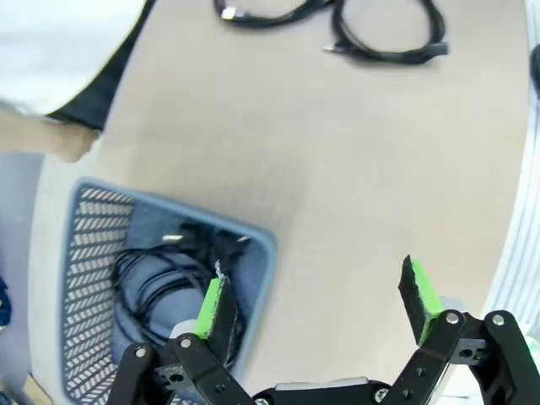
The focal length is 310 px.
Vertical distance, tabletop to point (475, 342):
28.3 cm
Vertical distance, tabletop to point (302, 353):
0.0 cm
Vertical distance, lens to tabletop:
37.1 cm
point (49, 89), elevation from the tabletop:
6.1 cm
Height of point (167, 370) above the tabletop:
29.0 cm
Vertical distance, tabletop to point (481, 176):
0.0 cm
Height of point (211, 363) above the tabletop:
29.2 cm
